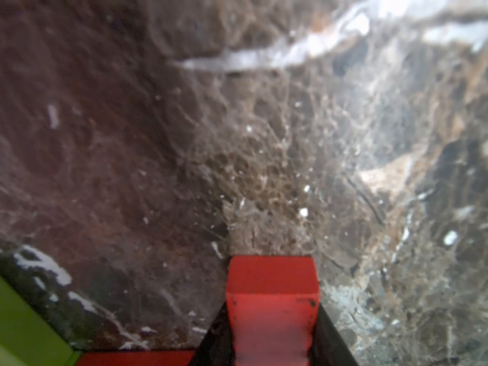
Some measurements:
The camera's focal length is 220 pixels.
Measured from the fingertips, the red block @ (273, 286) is 3.2 cm away.
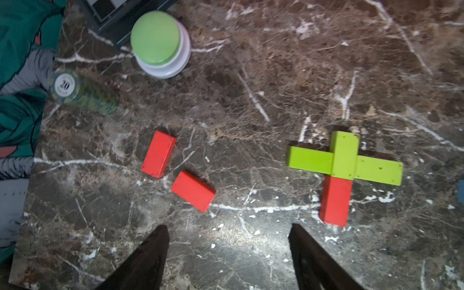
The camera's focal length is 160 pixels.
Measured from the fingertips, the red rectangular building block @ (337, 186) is 19.8 cm away.
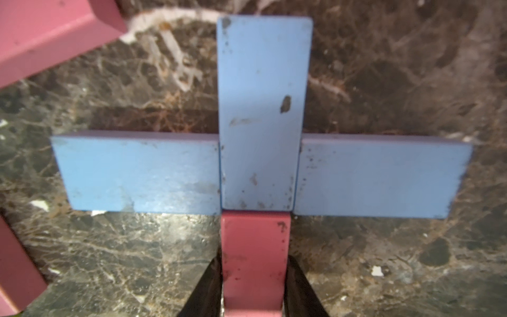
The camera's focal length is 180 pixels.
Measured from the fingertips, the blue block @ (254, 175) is 5.5 cm away.
